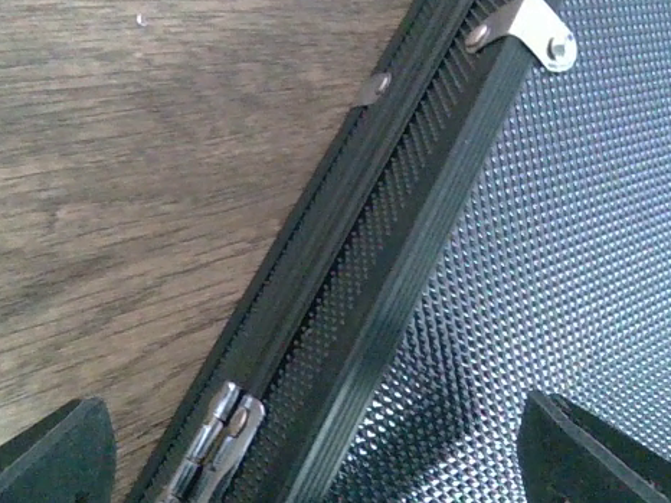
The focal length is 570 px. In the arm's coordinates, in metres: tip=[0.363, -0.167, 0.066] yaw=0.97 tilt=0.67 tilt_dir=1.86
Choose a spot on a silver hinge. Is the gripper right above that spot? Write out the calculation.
Silver hinge: pixel (187, 500)
Where the gripper would land: (317, 431)
Error right in the picture ≈ -0.018 m
Error up in the picture ≈ -0.014 m
Picture right, in the arm's axes = (cos(yaw), sin(yaw)) = (cos(0.97), sin(0.97)) = (0.565, 0.825)
Picture up, in the arm's axes = (-sin(yaw), cos(yaw)) = (-0.825, 0.565)
Move = error right * picture right + error up * picture up = -0.018 * (0.565, 0.825) + (-0.014) * (-0.825, 0.565) = (0.001, -0.023) m
Goal = tip + move = (0.363, -0.167) + (0.001, -0.023) = (0.364, -0.190) m
Distance to move = sqrt(0.001^2 + (-0.023)^2) = 0.023 m
Lined up (within 0.02 m)? 0.023 >= 0.02, so no
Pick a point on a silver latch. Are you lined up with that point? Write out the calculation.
Silver latch: pixel (527, 18)
Where the gripper would land: (317, 431)
Error right in the picture ≈ 0.041 m
Error up in the picture ≈ 0.074 m
Picture right, in the arm's axes = (cos(yaw), sin(yaw)) = (cos(0.97), sin(0.97)) = (0.565, 0.825)
Picture up, in the arm's axes = (-sin(yaw), cos(yaw)) = (-0.825, 0.565)
Move = error right * picture right + error up * picture up = 0.041 * (0.565, 0.825) + 0.074 * (-0.825, 0.565) = (-0.038, 0.076) m
Goal = tip + move = (0.363, -0.167) + (-0.038, 0.076) = (0.325, -0.091) m
Distance to move = sqrt((-0.038)^2 + 0.076^2) = 0.085 m
Lined up (within 0.02 m)? 0.085 >= 0.02, so no
